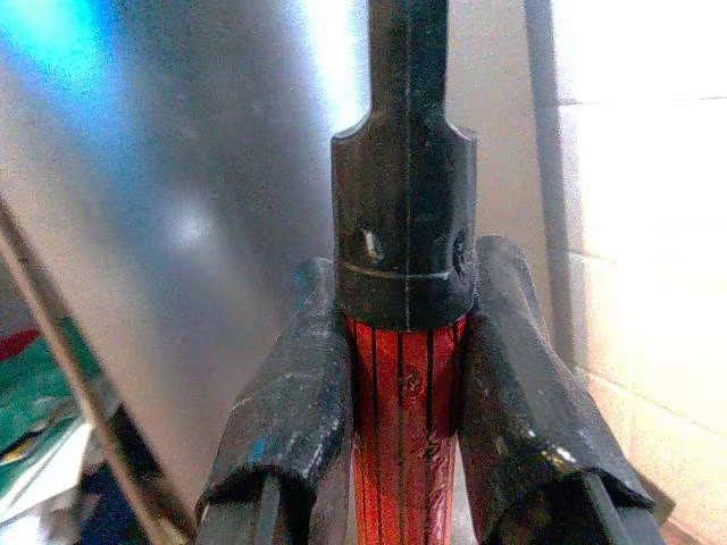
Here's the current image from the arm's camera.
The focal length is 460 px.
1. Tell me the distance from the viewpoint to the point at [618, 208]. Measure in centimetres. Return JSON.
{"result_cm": 63.8}
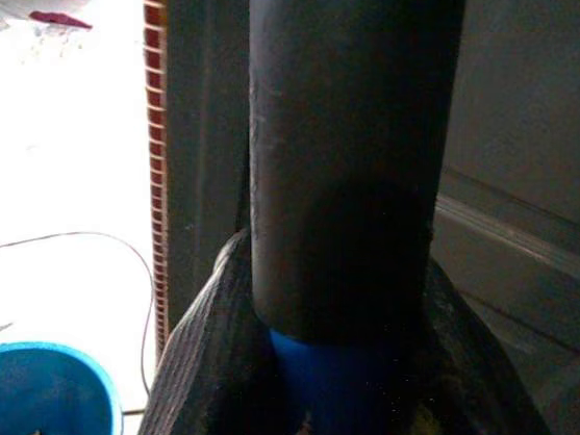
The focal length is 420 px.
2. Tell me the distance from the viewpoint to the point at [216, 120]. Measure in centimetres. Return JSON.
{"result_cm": 39.3}
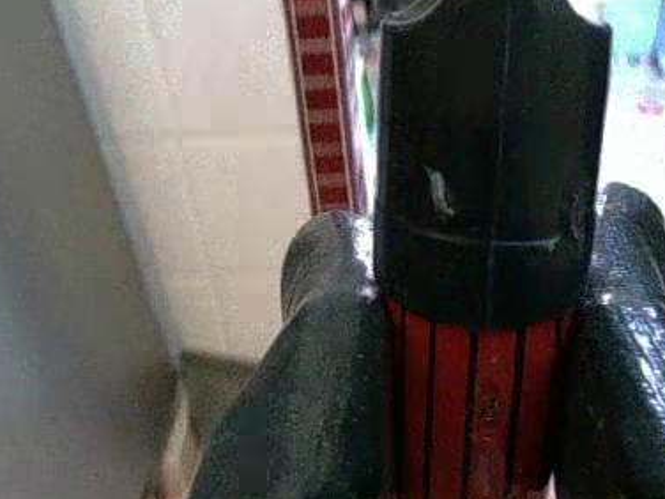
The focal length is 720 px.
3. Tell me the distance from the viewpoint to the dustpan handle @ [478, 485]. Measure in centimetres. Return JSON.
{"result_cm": 7.8}
